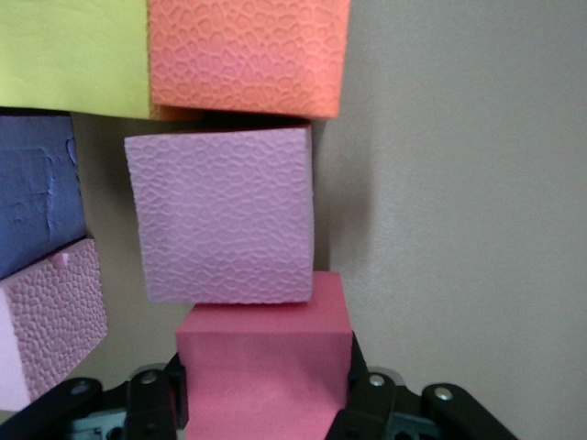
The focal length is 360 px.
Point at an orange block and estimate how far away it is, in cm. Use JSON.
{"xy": [248, 55], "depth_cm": 10.6}
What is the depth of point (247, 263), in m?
0.123
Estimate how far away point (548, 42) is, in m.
0.156
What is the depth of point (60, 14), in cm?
10.8
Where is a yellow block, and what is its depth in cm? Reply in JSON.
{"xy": [73, 55], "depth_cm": 11.1}
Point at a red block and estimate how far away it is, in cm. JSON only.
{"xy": [266, 362], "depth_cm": 12.2}
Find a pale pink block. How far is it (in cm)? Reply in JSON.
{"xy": [220, 215], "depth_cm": 11.9}
